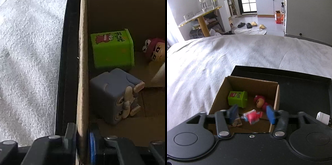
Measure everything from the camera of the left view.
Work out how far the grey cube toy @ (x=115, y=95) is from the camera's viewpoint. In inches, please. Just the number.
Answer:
7.4
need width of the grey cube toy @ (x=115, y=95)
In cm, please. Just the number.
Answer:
5.6
